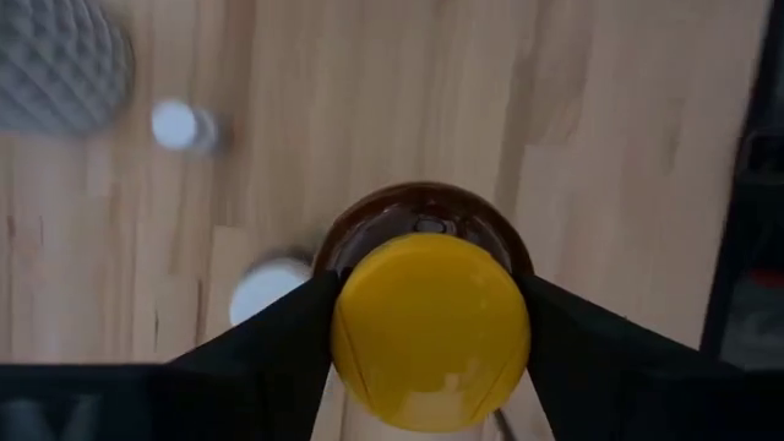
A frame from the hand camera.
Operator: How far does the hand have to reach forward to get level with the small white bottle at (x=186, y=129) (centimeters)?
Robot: 19.9 centimetres
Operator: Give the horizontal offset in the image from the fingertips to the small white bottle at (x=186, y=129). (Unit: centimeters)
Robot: left: 16.3 centimetres
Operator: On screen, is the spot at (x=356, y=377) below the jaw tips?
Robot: yes
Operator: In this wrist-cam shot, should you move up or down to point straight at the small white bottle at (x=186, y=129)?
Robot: up
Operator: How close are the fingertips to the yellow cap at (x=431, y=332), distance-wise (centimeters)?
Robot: 2.2 centimetres
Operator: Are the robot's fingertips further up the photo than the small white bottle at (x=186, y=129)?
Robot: no
